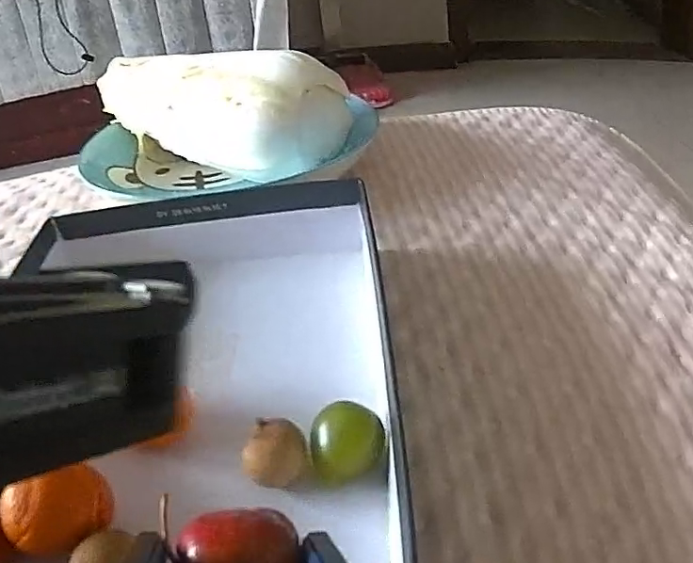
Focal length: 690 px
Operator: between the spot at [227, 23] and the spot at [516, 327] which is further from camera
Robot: spot at [227, 23]
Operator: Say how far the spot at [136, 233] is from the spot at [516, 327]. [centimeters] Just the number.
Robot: 20.2
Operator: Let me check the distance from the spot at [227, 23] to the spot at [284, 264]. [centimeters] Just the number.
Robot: 144.8
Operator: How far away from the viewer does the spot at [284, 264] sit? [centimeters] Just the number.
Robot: 36.8
